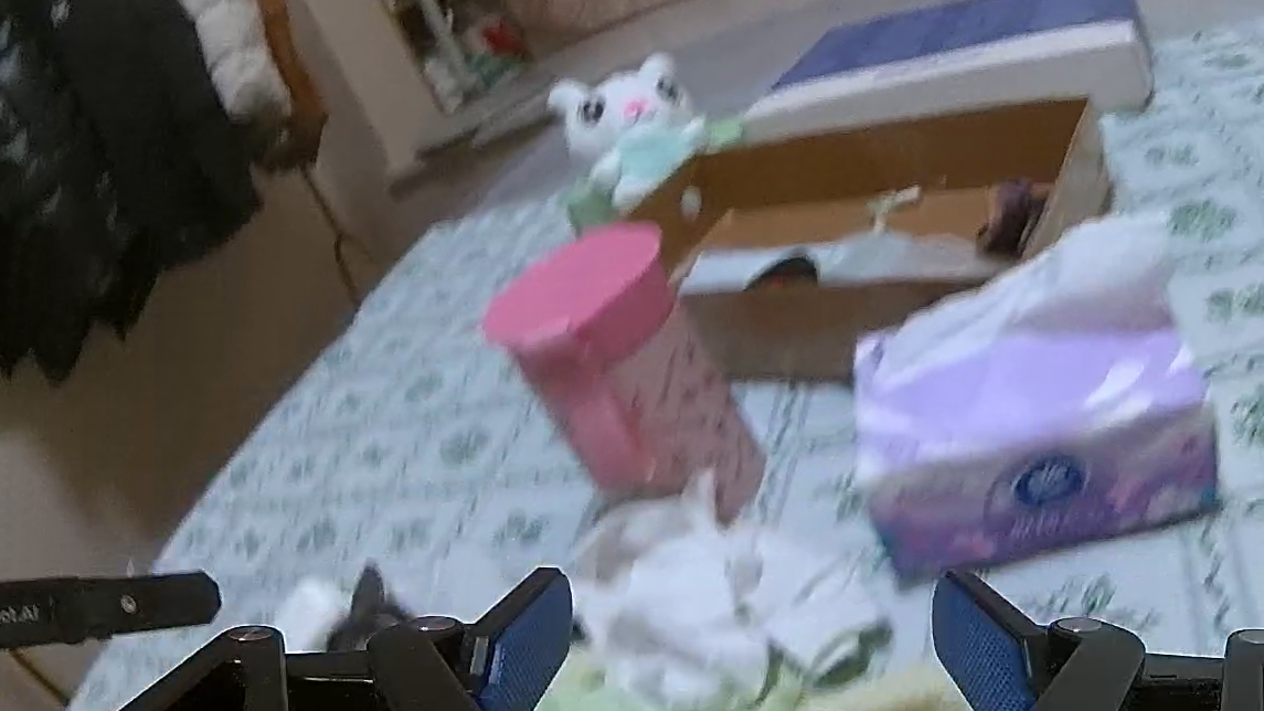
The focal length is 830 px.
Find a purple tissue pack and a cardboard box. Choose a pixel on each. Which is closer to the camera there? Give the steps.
Purple tissue pack: at (1038, 443), depth ~ 27.8 cm
Cardboard box: at (1057, 39), depth ~ 60.0 cm
Depths: 27.8 < 60.0
Answer: purple tissue pack
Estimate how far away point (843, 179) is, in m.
0.620
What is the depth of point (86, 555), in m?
1.116
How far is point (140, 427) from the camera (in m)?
1.244
